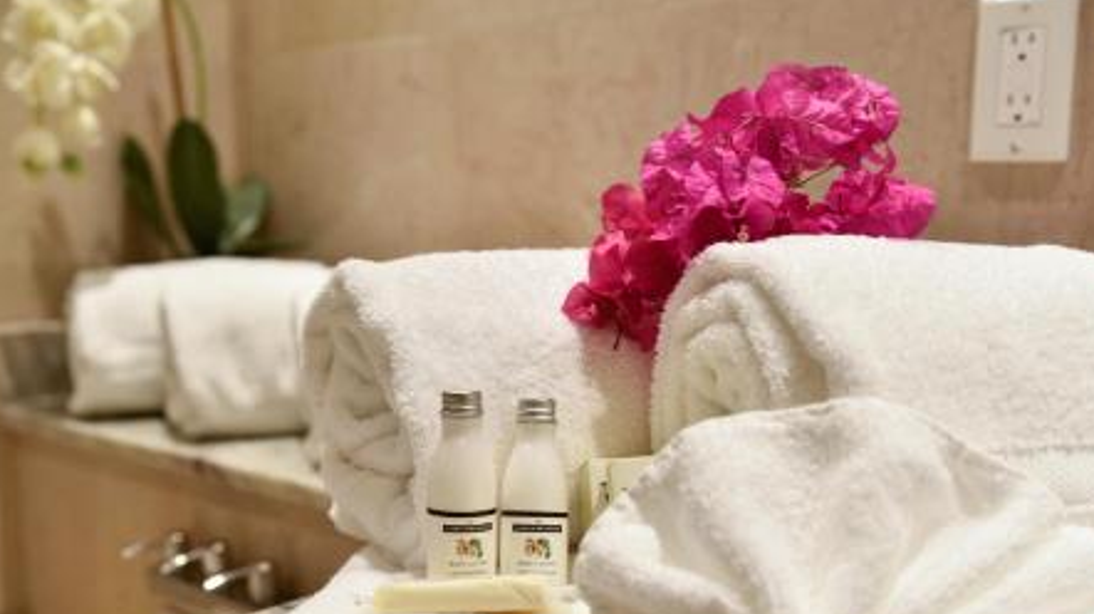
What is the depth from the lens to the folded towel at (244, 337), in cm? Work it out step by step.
Edge pixels: (244, 258), (244, 436)
Physical span across the view ≈ 17.9 cm
Span in the image = 436 − 258 = 178 px
Focal length ≈ 1070 px
Distance = focal length × physical span / span in the image = 1070 × 17.9 / 178 = 107.6 cm
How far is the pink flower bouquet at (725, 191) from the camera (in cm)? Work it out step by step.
Edge pixels: (563, 303), (897, 160)
Physical span across the view ≈ 21.4 cm
Span in the image = √((897 − 563)² + (303 − 160)²) = 363 px
Distance = focal length × physical span / span in the image = 1070 × 21.4 / 363 = 63.1 cm
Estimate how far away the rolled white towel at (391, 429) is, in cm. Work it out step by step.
Edge pixels: (308, 403), (647, 403)
Physical span across the view ≈ 19.7 cm
Span in the image = 647 − 308 = 339 px
Distance = focal length × physical span / span in the image = 1070 × 19.7 / 339 = 62.2 cm
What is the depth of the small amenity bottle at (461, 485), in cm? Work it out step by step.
Edge pixels: (461, 390), (461, 577)
Physical span across the view ≈ 9.6 cm
Span in the image = 577 − 390 = 187 px
Distance = focal length × physical span / span in the image = 1070 × 9.6 / 187 = 54.9 cm
